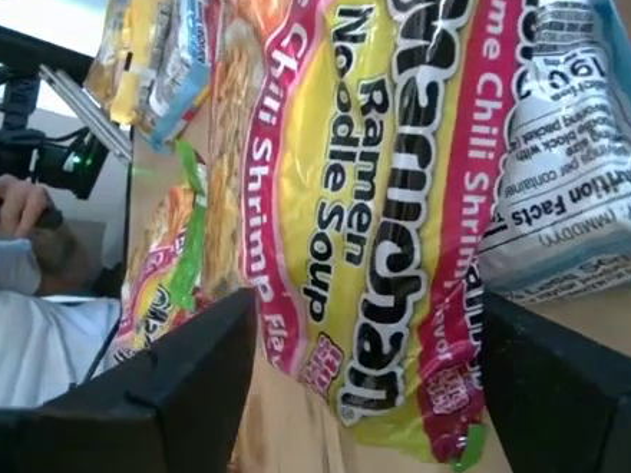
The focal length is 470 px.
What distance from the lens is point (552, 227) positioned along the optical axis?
0.089 metres

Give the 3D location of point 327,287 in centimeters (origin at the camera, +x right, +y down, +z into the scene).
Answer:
(0.2, 1.0, 9.0)

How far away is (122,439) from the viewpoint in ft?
0.163

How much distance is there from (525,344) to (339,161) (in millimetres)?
46

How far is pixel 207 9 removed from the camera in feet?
1.221

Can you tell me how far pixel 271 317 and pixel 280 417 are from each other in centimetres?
12.7

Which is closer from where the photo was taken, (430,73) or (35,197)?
(430,73)

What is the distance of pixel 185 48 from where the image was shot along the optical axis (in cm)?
34.1

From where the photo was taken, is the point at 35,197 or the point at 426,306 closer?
the point at 426,306

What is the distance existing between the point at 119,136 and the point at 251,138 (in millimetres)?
519

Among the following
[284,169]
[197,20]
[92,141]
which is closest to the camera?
[284,169]

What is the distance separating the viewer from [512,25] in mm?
73

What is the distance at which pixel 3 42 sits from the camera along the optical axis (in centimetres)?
50.7

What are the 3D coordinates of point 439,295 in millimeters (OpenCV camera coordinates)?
(22, 10, 82)

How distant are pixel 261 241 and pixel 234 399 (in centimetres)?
3.2

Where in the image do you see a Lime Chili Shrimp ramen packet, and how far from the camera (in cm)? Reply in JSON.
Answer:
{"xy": [379, 215], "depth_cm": 8.1}

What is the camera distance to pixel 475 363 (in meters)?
0.092

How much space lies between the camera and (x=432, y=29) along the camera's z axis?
0.236ft
